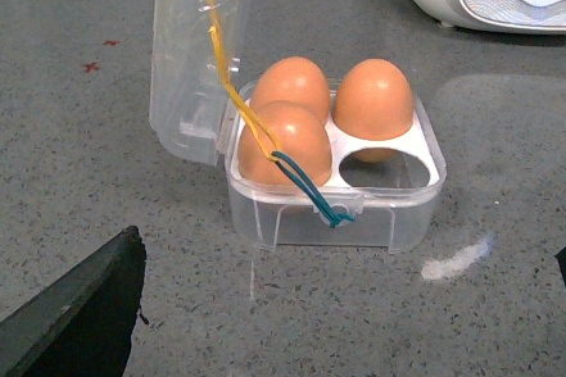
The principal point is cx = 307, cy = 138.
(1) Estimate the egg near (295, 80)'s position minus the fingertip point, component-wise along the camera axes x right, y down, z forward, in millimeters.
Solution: (-15, -50, 154)
